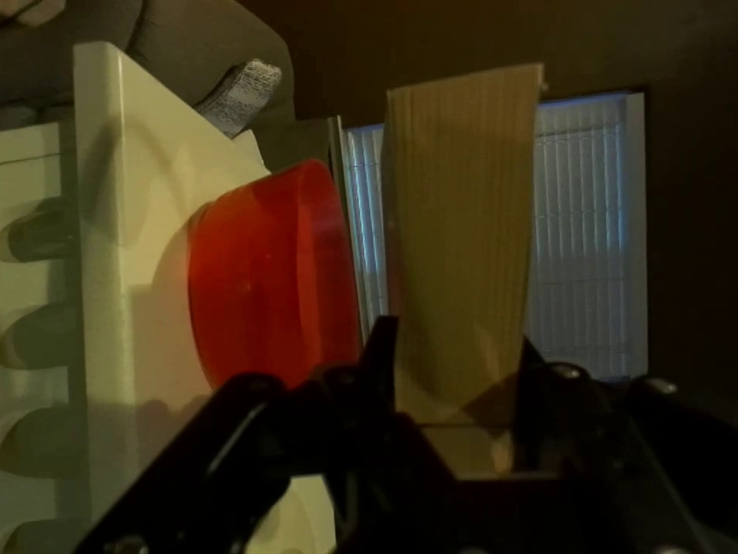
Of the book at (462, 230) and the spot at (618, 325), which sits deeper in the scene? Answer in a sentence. Looking at the book at (462, 230) and the spot at (618, 325), the one further back is the spot at (618, 325).
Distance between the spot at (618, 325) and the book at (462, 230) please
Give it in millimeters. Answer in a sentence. The real-world distance between the spot at (618, 325) and the book at (462, 230) is approximately 2366 mm.
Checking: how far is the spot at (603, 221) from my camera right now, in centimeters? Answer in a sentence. Looking through the camera, the spot at (603, 221) is about 219.2 cm away.
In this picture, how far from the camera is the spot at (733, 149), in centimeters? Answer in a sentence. The spot at (733, 149) is at a depth of 205.1 cm.
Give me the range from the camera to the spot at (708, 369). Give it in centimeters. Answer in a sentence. The depth of the spot at (708, 369) is 225.9 cm.
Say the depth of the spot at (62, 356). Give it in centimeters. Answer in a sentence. Relative to the camera, the spot at (62, 356) sits at a depth of 20.0 cm.
